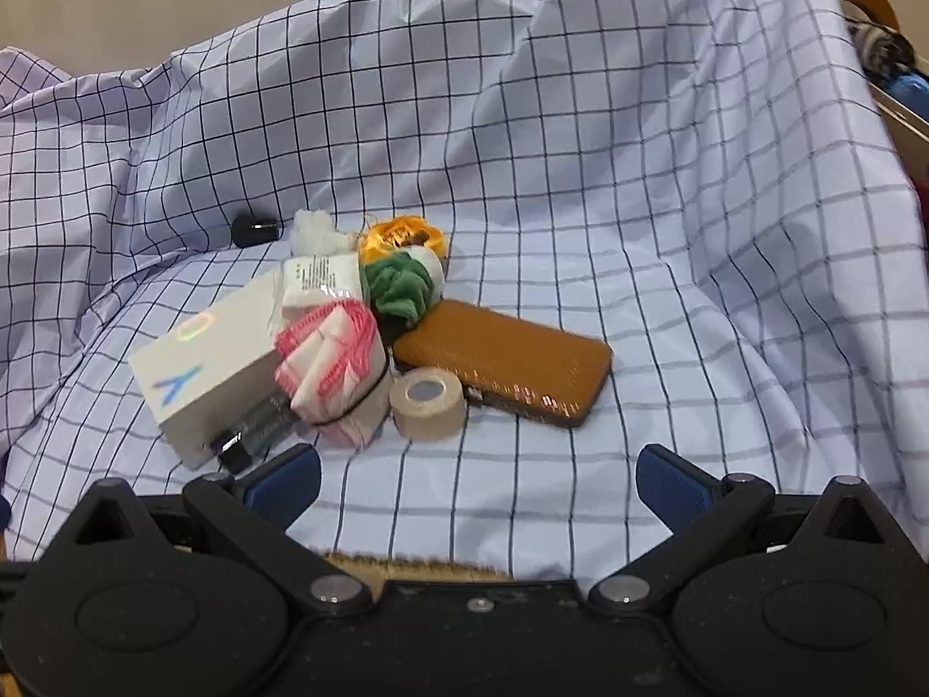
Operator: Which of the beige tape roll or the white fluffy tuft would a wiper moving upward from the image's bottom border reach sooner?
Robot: The beige tape roll
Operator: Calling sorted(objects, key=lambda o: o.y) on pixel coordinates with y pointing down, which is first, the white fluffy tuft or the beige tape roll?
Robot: The white fluffy tuft
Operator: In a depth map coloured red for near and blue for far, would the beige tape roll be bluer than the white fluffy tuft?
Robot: No
